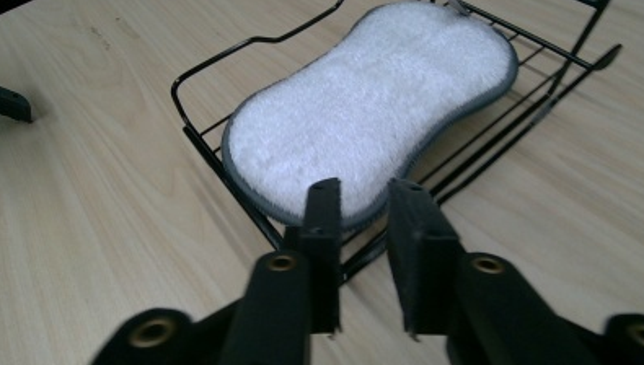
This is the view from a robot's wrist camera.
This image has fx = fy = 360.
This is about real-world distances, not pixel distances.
From the spot at pixel (106, 240) to the spot at pixel (613, 80) it is 33.5 cm.
The distance from the camera to the spot at pixel (62, 26) minus the distance to the spot at pixel (106, 240) comes out to 14.1 cm.
The distance from the camera to the spot at pixel (260, 202) exceeds that to the spot at pixel (447, 297) by 8.5 cm.
Looking through the camera, the spot at pixel (613, 80) is about 22.6 cm away.
The z-distance from the camera to the spot at pixel (168, 165) is 23.7 cm.
Looking through the camera, the spot at pixel (621, 282) is about 16.1 cm away.
Measured point to point, the spot at pixel (260, 202) and the spot at pixel (168, 165) are 11.0 cm apart.
